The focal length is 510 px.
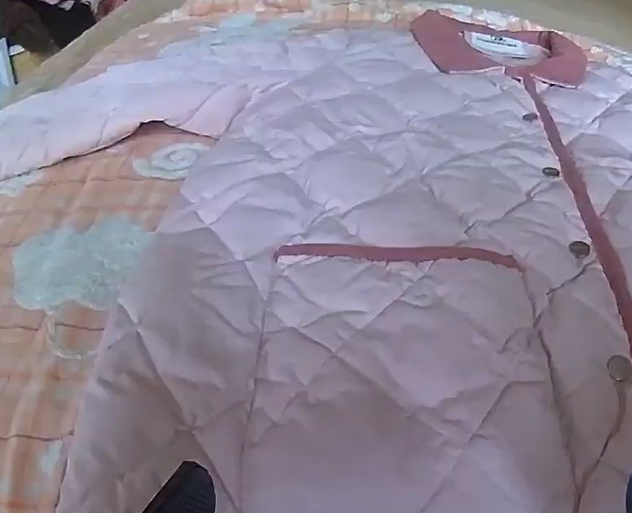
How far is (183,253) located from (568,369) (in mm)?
227

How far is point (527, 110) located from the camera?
46.3 centimetres

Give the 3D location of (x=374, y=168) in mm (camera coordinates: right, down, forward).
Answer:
(42, -66, 372)

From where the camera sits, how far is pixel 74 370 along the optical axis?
10.69 inches

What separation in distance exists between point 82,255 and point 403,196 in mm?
236

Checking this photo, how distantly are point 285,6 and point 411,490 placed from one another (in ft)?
2.49

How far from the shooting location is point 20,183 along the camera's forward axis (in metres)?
0.43

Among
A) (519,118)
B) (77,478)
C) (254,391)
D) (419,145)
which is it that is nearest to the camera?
(77,478)

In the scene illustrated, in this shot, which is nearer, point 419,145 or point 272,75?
point 419,145

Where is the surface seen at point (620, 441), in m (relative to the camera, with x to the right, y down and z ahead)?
(0.144, 0.086, 0.197)

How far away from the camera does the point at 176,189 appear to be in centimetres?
40.2

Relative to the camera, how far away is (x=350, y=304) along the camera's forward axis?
262mm

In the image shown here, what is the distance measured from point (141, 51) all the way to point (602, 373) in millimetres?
689

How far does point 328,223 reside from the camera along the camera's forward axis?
31.9cm

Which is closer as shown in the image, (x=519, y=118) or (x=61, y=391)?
(x=61, y=391)

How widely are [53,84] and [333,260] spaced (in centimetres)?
55.7

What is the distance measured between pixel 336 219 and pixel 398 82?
243 millimetres

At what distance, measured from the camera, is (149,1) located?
0.93 meters

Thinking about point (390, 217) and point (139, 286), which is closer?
point (139, 286)

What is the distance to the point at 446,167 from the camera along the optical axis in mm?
375

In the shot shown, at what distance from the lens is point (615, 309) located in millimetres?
259

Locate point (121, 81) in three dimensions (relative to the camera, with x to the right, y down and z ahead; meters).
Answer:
(-0.218, -0.194, 0.505)

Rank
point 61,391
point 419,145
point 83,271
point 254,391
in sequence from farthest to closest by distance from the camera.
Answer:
point 419,145, point 83,271, point 61,391, point 254,391
